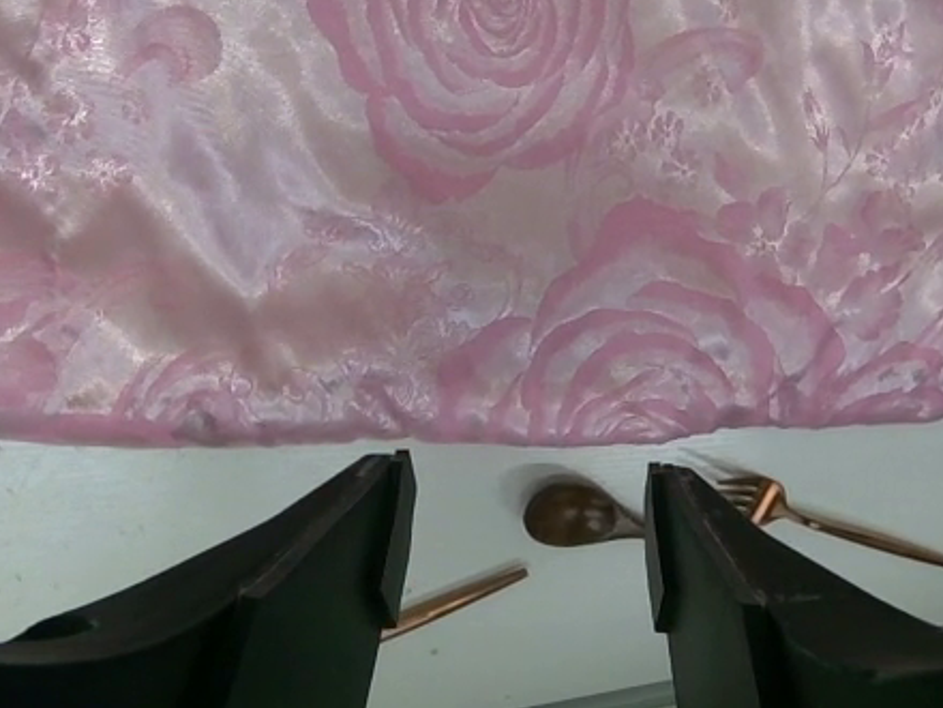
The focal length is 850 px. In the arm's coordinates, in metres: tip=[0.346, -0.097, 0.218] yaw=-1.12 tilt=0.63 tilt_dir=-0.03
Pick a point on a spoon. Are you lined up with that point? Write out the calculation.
Spoon: pixel (569, 515)
Where the gripper would land if lowered straight down: (383, 271)
Offset right in the picture ≈ 0.077 m
Offset up in the picture ≈ -0.118 m
Picture right, in the arm's axes = (cos(yaw), sin(yaw)) = (cos(-1.12), sin(-1.12)) = (0.436, -0.900)
Picture up, in the arm's axes = (-sin(yaw), cos(yaw)) = (0.900, 0.436)
Move = offset right · picture right + offset up · picture up = 0.077 · (0.436, -0.900) + (-0.118) · (0.900, 0.436) = (-0.073, -0.121) m
New position = tip + move = (0.346, -0.097) + (-0.073, -0.121) = (0.273, -0.218) m
Length of the move = √((-0.073)² + (-0.121)²) = 0.141 m
Lined up (within 0.02 m)? 0.141 ≥ 0.02, so no
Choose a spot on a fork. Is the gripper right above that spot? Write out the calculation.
Fork: pixel (759, 496)
Where the gripper would land if lowered straight down: (383, 271)
Offset right in the picture ≈ 0.183 m
Offset up in the picture ≈ -0.129 m
Picture right, in the arm's axes = (cos(yaw), sin(yaw)) = (cos(-1.12), sin(-1.12)) = (0.436, -0.900)
Picture up, in the arm's axes = (-sin(yaw), cos(yaw)) = (0.900, 0.436)
Move = offset right · picture right + offset up · picture up = 0.183 · (0.436, -0.900) + (-0.129) · (0.900, 0.436) = (-0.036, -0.221) m
New position = tip + move = (0.346, -0.097) + (-0.036, -0.221) = (0.310, -0.318) m
Length of the move = √((-0.036)² + (-0.221)²) = 0.224 m
Lined up (within 0.02 m)? 0.224 ≥ 0.02, so no
